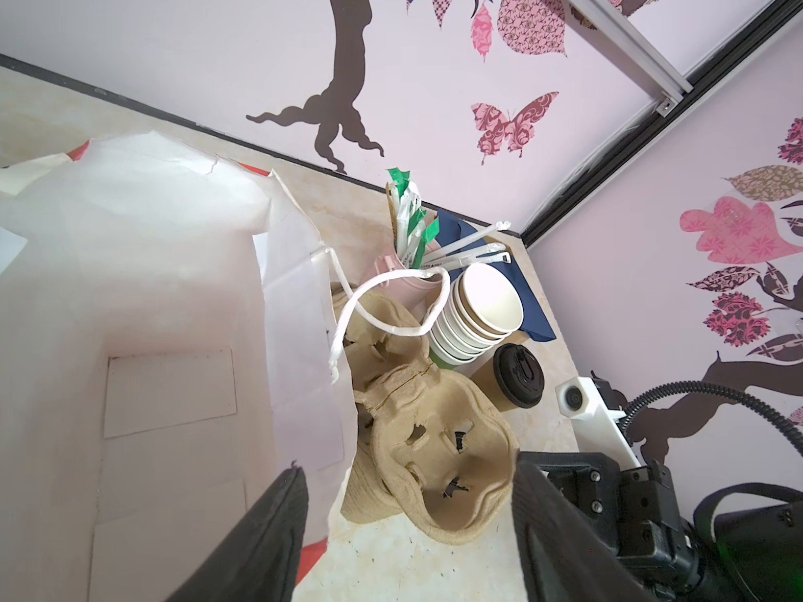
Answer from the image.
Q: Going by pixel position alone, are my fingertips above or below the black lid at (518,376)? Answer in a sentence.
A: The fingertips appear below the black lid at (518,376) in the frame.
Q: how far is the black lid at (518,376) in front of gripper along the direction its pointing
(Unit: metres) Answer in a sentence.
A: The gripper's remaining advance to be level with the black lid at (518,376) is 0.322 metres.
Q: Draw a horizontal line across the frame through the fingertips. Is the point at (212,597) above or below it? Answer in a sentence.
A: The point at (212,597) appears below the fingertips in the frame.
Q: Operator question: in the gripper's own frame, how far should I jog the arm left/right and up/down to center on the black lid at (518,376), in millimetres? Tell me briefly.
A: Go 162 millimetres to the right and 229 millimetres down.
